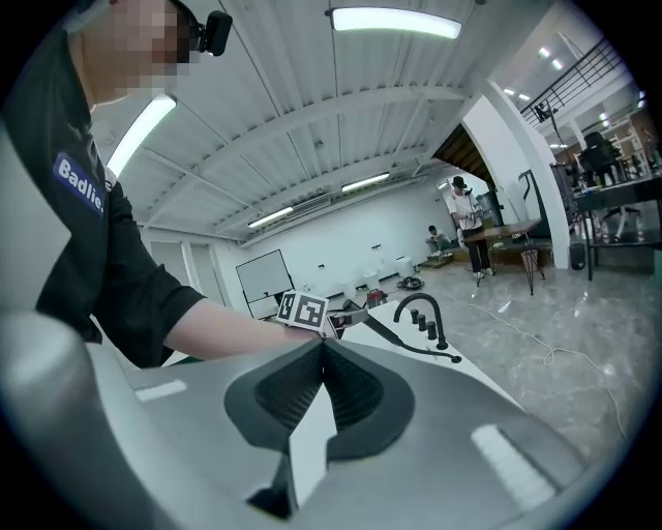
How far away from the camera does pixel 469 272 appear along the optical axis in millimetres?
2430

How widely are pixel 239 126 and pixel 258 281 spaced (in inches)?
116.18

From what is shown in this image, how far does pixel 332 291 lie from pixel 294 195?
9.668 feet

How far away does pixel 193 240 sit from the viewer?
2.999 metres

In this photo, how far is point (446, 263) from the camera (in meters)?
3.542

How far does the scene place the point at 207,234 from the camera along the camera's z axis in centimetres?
322.9

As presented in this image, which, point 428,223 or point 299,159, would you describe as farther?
point 428,223

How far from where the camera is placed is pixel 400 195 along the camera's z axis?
4428 mm

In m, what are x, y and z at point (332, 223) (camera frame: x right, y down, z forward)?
(0.168, -1.116, 4.576)

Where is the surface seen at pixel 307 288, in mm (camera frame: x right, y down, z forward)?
(-596, 868, 4768)

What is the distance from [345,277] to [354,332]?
3.374 meters

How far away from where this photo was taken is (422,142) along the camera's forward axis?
109.38 inches

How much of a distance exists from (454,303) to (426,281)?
143.0 centimetres

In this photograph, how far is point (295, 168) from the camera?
8.708ft

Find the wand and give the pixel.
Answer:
(382, 328)

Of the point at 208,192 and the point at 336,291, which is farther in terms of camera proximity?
the point at 336,291

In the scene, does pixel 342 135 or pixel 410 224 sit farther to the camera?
pixel 410 224

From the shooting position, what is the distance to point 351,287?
13.537 feet
